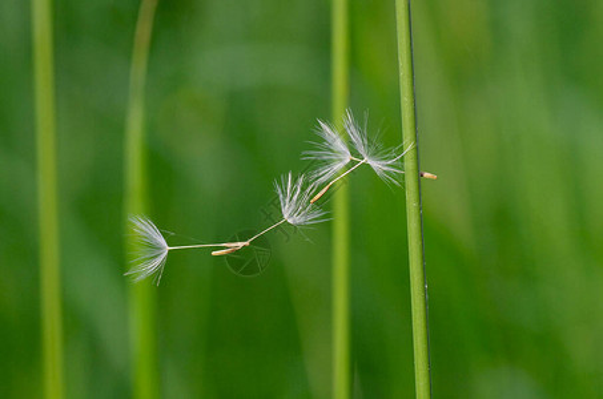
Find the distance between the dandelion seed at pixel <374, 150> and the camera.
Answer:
approximately 4.3 in
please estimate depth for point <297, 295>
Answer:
approximately 4.7 in
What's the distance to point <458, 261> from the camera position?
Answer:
approximately 4.6 in
